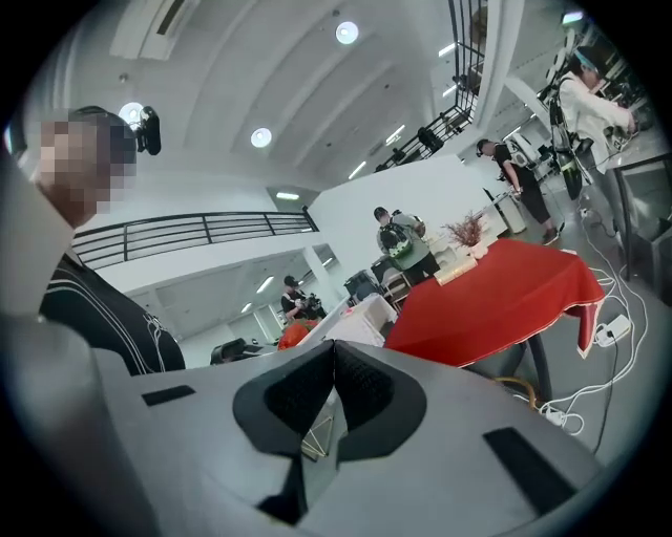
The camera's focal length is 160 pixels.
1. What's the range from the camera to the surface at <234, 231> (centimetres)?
Roughly 296.5 centimetres from the viewpoint.
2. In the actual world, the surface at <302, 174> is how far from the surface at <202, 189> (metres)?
About 3.678 metres, straight-line.
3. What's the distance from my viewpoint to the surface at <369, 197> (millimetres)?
Maybe 3558 millimetres.
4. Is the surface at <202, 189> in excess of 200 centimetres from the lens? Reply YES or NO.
YES
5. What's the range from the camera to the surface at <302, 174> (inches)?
217.0 inches.
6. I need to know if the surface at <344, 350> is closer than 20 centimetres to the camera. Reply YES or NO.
YES
